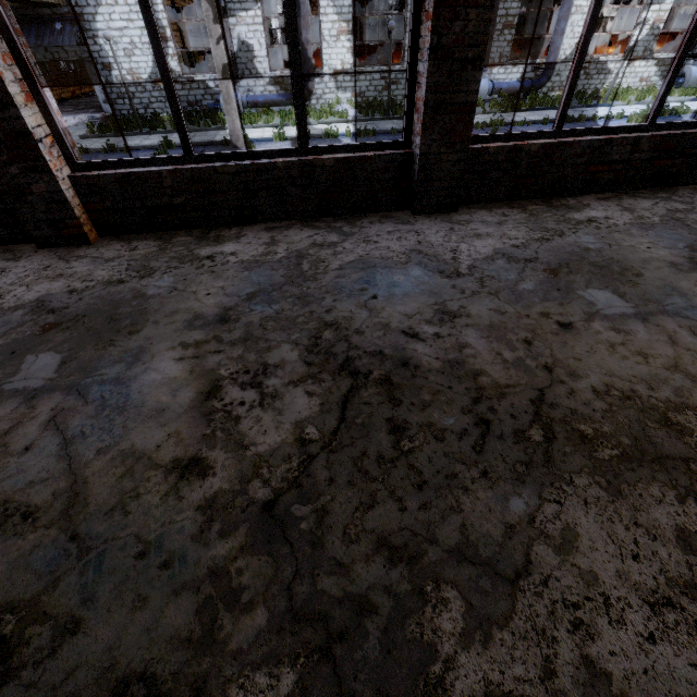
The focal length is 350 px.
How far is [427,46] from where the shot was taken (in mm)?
3441

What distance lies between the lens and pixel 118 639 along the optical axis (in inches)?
53.4

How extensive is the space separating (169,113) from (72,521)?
74.0 feet

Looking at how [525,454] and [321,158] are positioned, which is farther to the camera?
[321,158]

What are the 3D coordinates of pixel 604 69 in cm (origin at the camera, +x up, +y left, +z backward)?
(1673, -1536, -2088)

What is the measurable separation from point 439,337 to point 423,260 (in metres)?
1.23

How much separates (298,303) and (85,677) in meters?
2.46

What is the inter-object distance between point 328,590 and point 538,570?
0.90 m

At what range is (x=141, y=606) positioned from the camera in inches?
56.5

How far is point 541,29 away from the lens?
33750 millimetres

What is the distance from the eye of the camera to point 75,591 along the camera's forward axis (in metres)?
1.48

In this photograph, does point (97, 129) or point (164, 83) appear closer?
point (164, 83)

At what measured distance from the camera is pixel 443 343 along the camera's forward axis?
103 inches

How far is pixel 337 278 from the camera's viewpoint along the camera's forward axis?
3369 mm

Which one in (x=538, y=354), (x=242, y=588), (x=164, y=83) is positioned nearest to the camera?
(x=242, y=588)

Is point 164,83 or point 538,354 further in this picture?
point 164,83

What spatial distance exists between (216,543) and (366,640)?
76cm

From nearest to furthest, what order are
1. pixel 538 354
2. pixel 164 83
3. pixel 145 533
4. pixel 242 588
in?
pixel 242 588 < pixel 145 533 < pixel 538 354 < pixel 164 83

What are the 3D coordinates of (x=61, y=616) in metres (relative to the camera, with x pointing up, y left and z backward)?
(-1.09, 1.17, -1.42)

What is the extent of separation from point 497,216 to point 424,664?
14.8 feet

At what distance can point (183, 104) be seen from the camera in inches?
743

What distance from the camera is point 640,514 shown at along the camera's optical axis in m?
1.65

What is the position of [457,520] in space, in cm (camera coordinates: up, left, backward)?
(-81, -52, -165)
